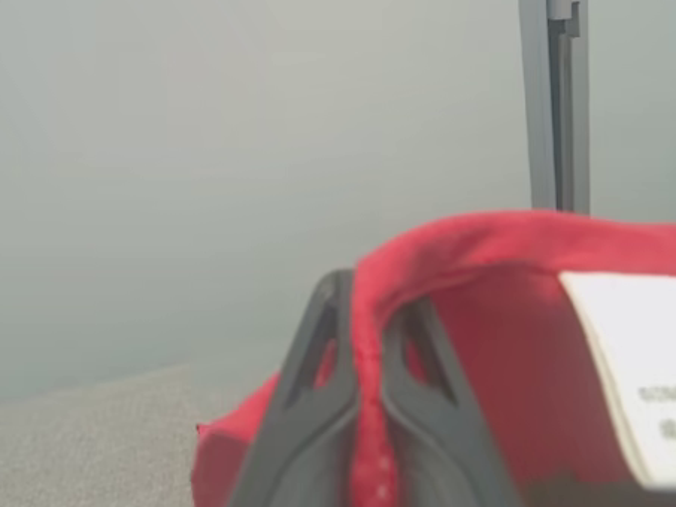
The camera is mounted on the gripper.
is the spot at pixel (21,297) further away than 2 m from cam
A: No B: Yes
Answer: A: No
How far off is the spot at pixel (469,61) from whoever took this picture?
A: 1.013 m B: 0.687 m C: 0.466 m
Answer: B: 0.687 m
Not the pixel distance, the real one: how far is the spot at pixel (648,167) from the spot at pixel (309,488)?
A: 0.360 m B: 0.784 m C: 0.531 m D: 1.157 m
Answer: B: 0.784 m
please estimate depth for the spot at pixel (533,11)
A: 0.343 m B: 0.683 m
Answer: B: 0.683 m
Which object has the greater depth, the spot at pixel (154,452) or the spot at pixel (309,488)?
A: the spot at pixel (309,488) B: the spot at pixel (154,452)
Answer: B: the spot at pixel (154,452)
